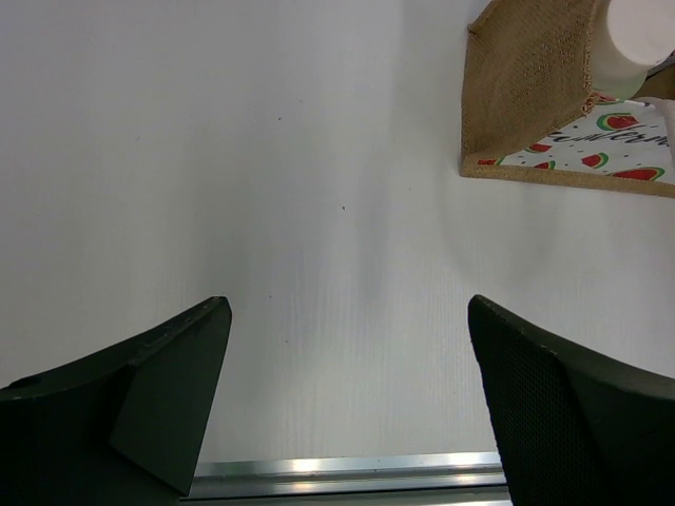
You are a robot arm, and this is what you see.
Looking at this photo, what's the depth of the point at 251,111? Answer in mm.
348 millimeters
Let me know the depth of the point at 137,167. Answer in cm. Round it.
34 centimeters
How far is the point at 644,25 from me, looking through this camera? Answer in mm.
218 millimeters
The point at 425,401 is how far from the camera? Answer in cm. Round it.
35 centimeters
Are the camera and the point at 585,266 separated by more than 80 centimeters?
No
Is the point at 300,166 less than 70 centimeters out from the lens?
Yes
